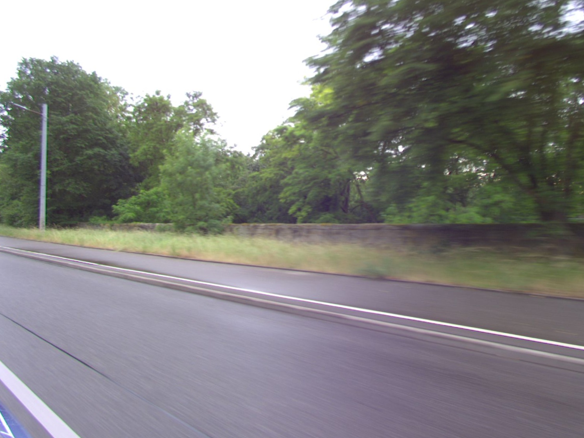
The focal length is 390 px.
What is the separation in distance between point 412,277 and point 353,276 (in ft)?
4.16

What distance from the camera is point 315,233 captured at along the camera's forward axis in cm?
1624

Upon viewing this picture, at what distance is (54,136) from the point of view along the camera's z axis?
32.4 m

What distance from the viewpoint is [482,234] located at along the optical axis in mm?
11773

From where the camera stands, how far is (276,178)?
99.5 ft

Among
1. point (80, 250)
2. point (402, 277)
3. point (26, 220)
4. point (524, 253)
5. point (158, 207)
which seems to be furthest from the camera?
point (26, 220)

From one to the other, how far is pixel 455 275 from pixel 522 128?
3.96m

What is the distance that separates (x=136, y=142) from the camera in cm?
3354

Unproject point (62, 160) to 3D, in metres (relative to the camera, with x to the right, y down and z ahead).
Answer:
(-21.65, -5.35, 37.65)

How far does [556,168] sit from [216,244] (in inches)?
464

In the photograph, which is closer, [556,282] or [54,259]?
[556,282]

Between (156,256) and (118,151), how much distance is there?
26.0 m

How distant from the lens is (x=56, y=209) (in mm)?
33801

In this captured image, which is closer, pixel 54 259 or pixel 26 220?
pixel 54 259

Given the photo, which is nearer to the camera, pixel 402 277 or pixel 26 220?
pixel 402 277

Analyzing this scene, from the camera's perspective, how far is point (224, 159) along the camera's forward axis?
31.6 metres

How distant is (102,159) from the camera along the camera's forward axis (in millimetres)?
34184

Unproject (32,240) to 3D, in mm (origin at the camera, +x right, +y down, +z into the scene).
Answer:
(-16835, 1362, 26007)

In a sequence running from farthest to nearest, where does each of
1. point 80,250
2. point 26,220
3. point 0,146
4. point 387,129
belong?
1. point 26,220
2. point 0,146
3. point 80,250
4. point 387,129

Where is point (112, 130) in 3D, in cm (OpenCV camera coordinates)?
(-1593, -763, 3524)

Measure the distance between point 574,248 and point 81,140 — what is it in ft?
114

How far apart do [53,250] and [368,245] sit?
15.2 meters

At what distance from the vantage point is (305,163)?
25586 mm
